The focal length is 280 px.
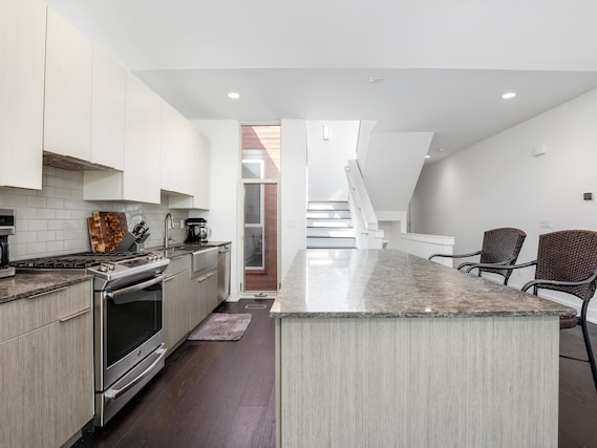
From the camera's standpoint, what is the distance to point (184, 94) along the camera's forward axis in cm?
335

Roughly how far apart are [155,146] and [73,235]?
3.40ft

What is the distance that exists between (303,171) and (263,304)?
6.56 ft

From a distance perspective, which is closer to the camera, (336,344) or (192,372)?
(336,344)

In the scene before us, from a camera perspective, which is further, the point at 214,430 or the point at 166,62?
the point at 166,62

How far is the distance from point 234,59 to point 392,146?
3.16m

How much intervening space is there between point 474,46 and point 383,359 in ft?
9.54

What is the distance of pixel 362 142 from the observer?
528 cm

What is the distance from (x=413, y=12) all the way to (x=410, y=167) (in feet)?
10.8

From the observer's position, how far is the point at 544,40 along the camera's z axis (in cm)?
237

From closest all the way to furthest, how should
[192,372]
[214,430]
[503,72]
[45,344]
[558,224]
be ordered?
[45,344] → [214,430] → [192,372] → [503,72] → [558,224]

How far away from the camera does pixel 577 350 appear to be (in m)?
2.35

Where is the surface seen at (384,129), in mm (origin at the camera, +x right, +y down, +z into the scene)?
(1402, -1524, 4425)

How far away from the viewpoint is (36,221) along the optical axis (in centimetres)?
191

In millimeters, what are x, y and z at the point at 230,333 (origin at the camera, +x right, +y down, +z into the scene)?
(-696, 1130, 2905)

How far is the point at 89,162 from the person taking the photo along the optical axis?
75.4 inches

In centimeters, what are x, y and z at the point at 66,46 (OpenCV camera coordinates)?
(-139, -107, 173)

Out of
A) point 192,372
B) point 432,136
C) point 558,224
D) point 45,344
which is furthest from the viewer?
point 432,136

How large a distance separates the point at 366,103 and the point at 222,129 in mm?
2116

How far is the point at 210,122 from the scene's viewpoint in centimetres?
419

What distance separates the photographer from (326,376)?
86cm

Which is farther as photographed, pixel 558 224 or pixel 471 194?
pixel 471 194

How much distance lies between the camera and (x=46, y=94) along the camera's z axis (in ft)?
5.26
